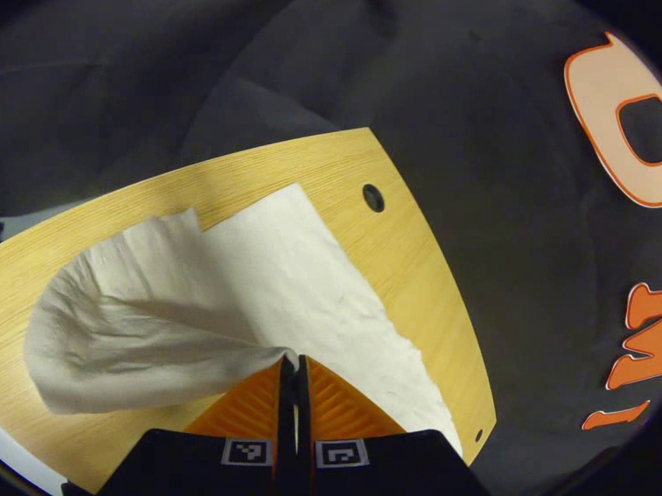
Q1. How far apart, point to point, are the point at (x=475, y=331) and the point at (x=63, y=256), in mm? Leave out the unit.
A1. 845

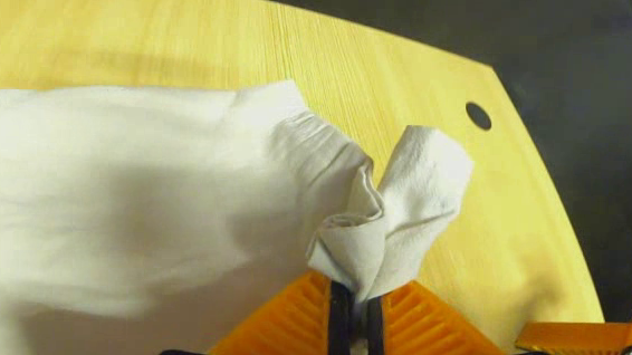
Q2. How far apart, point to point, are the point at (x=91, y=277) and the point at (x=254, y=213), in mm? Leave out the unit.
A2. 110

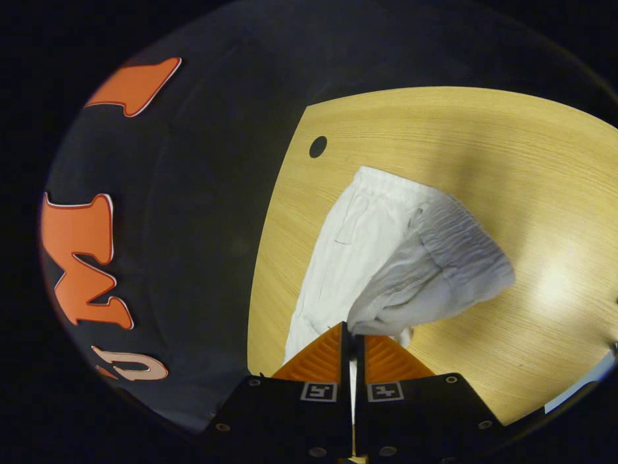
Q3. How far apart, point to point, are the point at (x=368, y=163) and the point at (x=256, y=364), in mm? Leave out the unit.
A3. 822

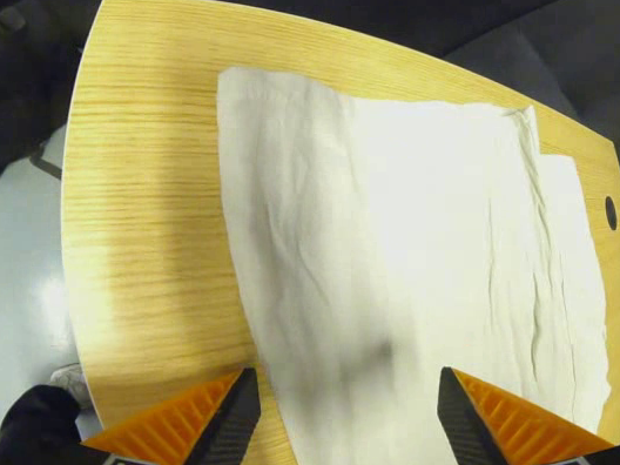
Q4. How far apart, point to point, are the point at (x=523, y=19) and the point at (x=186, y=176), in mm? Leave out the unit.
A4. 591

